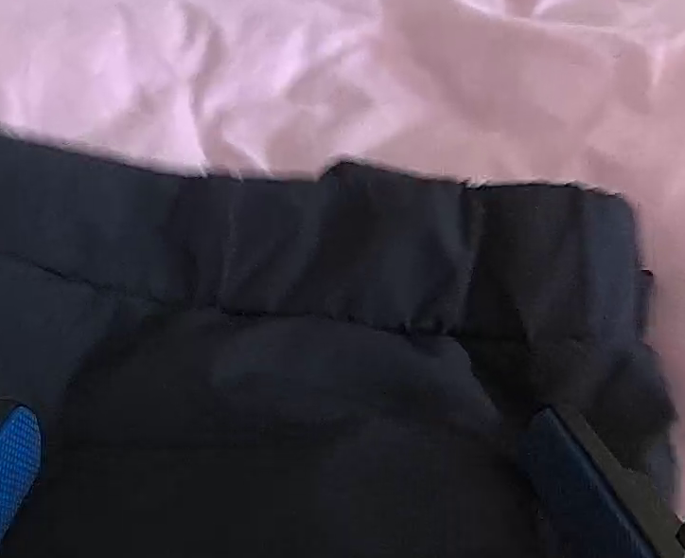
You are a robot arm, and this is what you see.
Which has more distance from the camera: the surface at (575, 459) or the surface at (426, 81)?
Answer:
the surface at (426, 81)
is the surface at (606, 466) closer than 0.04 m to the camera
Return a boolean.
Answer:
false
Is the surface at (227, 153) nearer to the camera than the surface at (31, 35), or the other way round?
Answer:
the surface at (227, 153)
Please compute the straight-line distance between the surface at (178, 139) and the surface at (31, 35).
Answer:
0.180 m
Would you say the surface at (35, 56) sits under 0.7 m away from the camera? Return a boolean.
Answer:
true
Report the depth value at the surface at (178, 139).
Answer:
0.305 m
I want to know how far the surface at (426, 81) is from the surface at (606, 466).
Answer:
0.256 m
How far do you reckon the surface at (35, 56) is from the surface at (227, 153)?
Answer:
0.184 m
